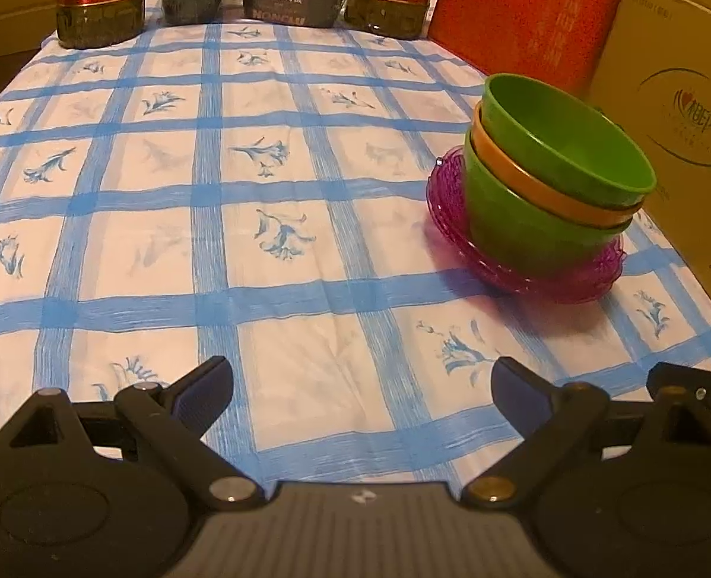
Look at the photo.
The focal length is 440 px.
The surface at (479, 97) is how far from the camera?
58.8 cm

The surface at (81, 439) is how far from the camera?
6.9 cm

The surface at (254, 405) is how far from the camera?
24.9 cm

The surface at (126, 354) is how far from the camera?
25.0 cm

The surface at (639, 449) is how far from the camera?
6.4 cm

The surface at (332, 458) is how far from the camera?
23.6 cm

Depth of the surface at (94, 269) from the viewer?
28.3 cm

what's the real distance the surface at (94, 269) to the surface at (639, 449)
32.9 cm

